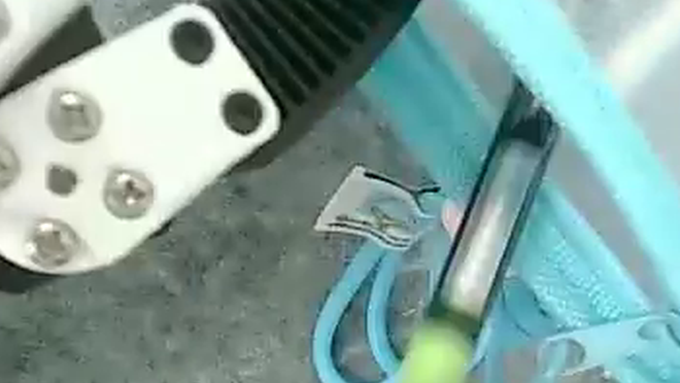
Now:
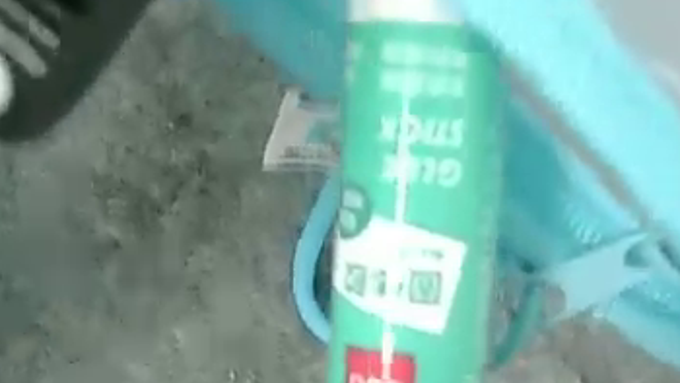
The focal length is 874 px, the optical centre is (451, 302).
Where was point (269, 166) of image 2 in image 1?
[318, 230]
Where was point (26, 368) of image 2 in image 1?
out of view
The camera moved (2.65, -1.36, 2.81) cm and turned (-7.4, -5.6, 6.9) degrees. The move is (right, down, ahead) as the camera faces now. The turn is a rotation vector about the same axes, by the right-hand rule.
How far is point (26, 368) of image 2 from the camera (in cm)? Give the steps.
Same point in image 1: out of view, so can't triangulate
Depth by eye: about 23.8 cm
